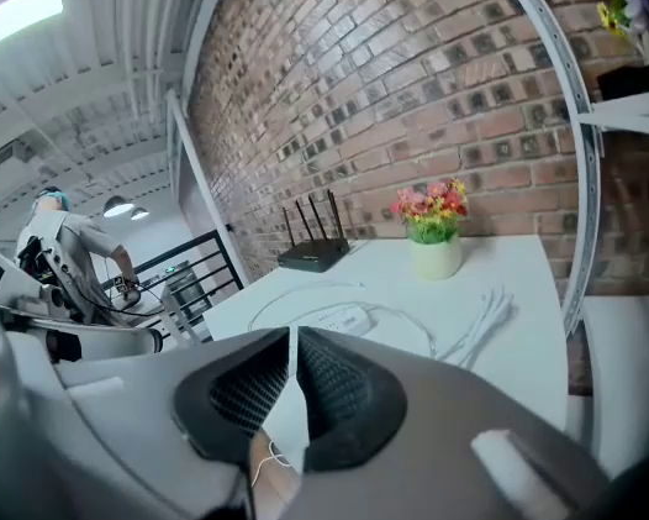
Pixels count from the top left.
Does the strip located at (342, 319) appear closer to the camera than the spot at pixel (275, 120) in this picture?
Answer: Yes.
